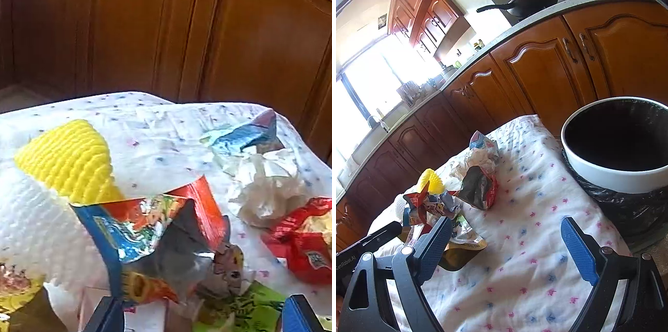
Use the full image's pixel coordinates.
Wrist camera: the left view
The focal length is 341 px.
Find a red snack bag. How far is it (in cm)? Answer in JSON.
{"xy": [318, 242], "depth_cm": 22.4}
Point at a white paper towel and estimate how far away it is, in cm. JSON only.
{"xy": [31, 220], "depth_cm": 16.4}
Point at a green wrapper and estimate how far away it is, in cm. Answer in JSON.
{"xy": [237, 323], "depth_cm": 20.4}
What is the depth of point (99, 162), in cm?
24.5
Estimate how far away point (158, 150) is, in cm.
36.0
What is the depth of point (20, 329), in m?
0.152
